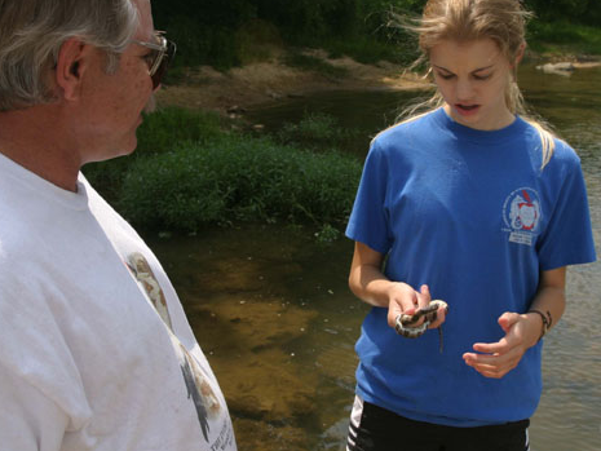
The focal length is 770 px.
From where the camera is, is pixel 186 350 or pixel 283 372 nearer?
pixel 186 350

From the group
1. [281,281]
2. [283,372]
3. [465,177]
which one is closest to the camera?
[465,177]

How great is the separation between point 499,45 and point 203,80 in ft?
42.8

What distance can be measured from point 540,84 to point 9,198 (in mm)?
19024

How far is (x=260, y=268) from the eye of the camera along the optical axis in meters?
6.04

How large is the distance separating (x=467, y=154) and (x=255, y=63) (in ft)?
49.6

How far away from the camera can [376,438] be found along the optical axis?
82.5 inches

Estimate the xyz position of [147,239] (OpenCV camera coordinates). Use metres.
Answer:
(-1.30, 0.12, 6.58)

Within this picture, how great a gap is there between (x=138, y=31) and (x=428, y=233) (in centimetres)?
108

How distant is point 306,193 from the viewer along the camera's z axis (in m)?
7.11

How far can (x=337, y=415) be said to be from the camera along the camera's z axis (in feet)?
13.3

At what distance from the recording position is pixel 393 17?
2.75 metres

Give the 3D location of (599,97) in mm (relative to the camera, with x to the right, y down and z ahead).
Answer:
(6455, -2769, 16554)

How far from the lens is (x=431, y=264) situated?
79.7 inches

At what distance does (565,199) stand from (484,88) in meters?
0.37

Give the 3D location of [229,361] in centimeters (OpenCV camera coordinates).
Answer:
(-42, 79, 455)

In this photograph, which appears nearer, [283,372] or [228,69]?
[283,372]

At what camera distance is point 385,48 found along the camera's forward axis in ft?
65.4

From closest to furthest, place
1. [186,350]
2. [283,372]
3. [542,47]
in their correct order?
[186,350], [283,372], [542,47]

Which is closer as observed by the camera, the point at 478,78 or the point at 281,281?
the point at 478,78

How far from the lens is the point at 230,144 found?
7794 millimetres

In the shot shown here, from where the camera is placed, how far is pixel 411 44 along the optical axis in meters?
2.81

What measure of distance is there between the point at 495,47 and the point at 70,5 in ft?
4.22
